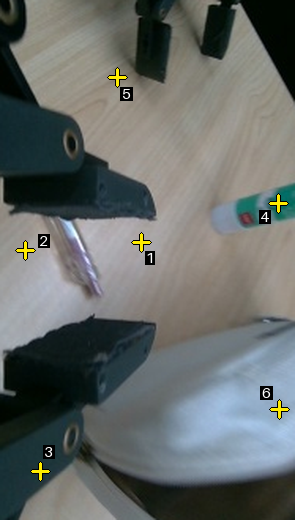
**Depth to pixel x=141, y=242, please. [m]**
0.237 m

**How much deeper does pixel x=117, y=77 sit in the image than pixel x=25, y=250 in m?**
0.055 m

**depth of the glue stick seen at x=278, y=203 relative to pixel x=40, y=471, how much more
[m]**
0.179 m

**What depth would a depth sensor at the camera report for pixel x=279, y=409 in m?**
0.134 m

